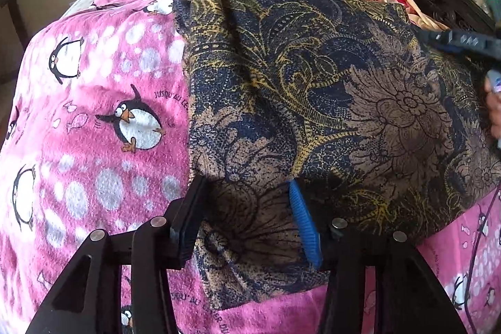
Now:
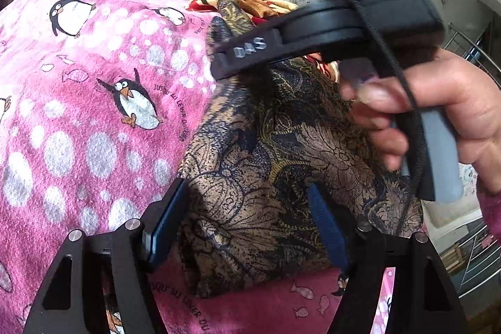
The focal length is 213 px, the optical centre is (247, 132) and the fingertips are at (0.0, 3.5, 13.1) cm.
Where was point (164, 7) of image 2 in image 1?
out of view
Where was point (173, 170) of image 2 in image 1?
[183, 183]
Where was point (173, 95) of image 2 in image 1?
[176, 96]
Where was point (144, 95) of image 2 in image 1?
[145, 109]
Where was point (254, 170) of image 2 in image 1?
[274, 162]
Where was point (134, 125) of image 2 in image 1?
[135, 150]
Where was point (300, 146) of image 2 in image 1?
[347, 104]
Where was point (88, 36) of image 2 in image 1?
[87, 70]
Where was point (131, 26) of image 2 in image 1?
[117, 43]
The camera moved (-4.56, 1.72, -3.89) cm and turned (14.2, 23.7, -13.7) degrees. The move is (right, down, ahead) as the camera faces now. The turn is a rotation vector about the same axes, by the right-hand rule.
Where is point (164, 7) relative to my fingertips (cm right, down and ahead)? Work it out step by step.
Match in image 1: out of view, so can't triangulate
Estimated depth: about 21.6 cm
Right of the camera: about -10.1 cm
Down from the camera: about -15.5 cm
From the fingertips = (right, down, depth) - fingertips = (-10.1, -15.5, 21.6) - (0.0, 3.5, 13.1) = (-10.1, -19.0, 8.5) cm
If I closed now, would that point be between the fingertips? no
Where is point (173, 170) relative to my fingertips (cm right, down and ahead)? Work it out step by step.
Match in image 1: (183, 183)
Lens distortion: small
With the camera's turn undone = (183, 183) rotated by (-14.2, -23.7, 13.7) degrees = (27, 231)
Disparity in x = 27 - 173 = -146 px
Pixels from centre = 27 - 247 = -220 px
Depth = (focal length * move right - pixels from centre * move ahead) / disparity = (213 * (-4.56) - (-220) * (-3.89)) / (-146) = (-971.28 - 855.8) / (-146) = -1827.08 / (-146) = 12.5 cm
Right of the camera: about -4.5 cm
Down from the camera: about 2.3 cm
From the fingertips = (right, down, depth) - fingertips = (-4.5, 2.3, 12.5) - (0.0, 3.5, 13.1) = (-4.5, -1.2, -0.6) cm
If I closed now, would that point be between the fingertips? maybe
